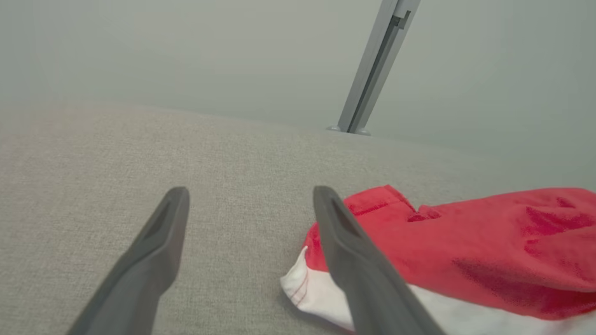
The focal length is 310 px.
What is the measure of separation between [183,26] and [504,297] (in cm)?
61.0

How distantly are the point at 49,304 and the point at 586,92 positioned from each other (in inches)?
40.21

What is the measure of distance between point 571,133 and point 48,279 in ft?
3.454

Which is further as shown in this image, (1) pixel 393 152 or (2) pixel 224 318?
(1) pixel 393 152

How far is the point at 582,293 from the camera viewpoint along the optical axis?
0.600ft

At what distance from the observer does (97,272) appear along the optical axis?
0.520ft

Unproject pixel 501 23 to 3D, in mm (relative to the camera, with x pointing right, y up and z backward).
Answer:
(397, 283, -656)

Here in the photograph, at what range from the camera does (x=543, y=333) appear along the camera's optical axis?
7.31 inches

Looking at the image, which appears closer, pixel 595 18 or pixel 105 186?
pixel 105 186

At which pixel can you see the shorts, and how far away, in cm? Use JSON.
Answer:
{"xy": [485, 262], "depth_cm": 17.4}

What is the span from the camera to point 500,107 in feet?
2.496

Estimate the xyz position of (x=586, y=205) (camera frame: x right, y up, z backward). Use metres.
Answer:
(0.199, -0.026, -0.233)

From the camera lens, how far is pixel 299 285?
0.166 metres

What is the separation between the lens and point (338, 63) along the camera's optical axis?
65.3cm

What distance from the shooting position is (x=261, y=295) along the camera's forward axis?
17.6cm

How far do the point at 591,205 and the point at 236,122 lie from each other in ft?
1.060

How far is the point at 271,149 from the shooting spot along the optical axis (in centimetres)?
32.0
